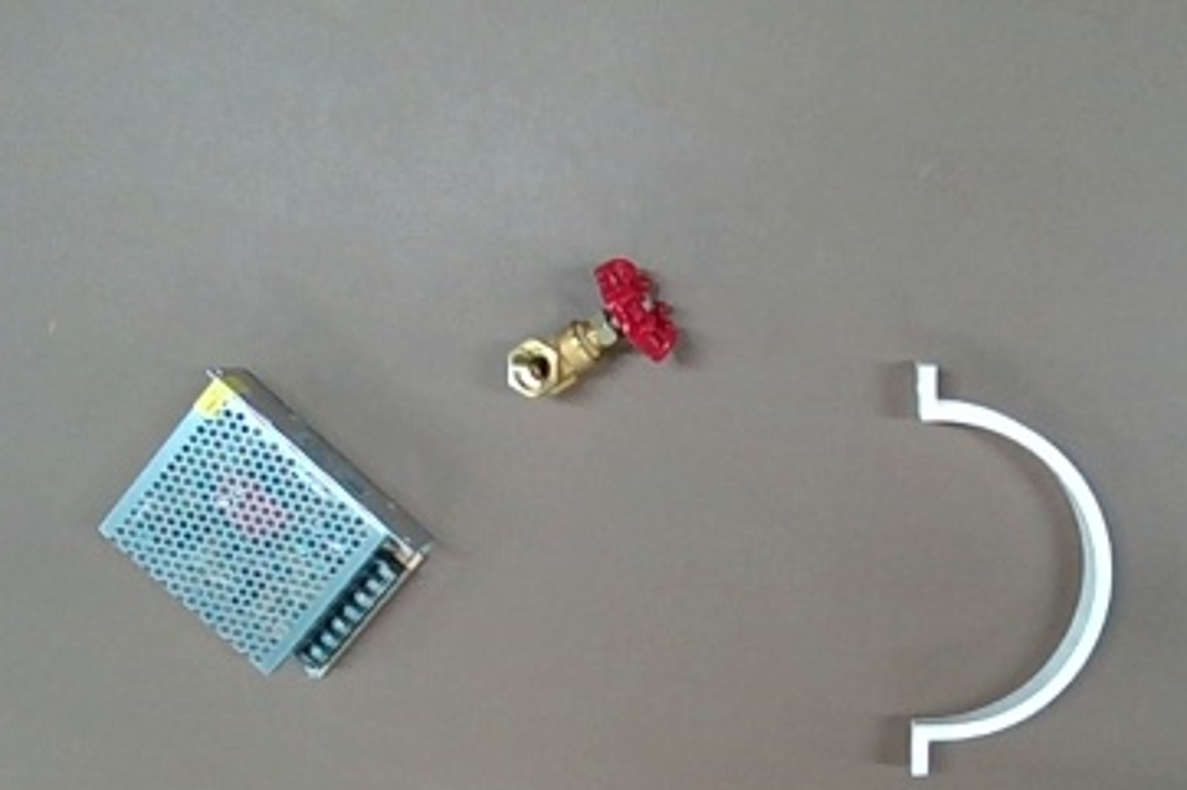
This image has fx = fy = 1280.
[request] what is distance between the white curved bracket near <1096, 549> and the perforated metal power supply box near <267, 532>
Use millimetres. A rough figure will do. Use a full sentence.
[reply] The distance separating the white curved bracket near <1096, 549> and the perforated metal power supply box near <267, 532> is roughly 395 mm.
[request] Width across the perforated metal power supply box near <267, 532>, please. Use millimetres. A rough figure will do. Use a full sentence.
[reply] The real-world width of the perforated metal power supply box near <267, 532> is close to 127 mm.
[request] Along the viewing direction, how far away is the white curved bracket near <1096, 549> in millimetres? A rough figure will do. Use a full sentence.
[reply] The depth at the white curved bracket near <1096, 549> is 592 mm.
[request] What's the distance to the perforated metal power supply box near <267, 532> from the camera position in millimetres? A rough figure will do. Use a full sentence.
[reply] The perforated metal power supply box near <267, 532> is at a depth of 615 mm.
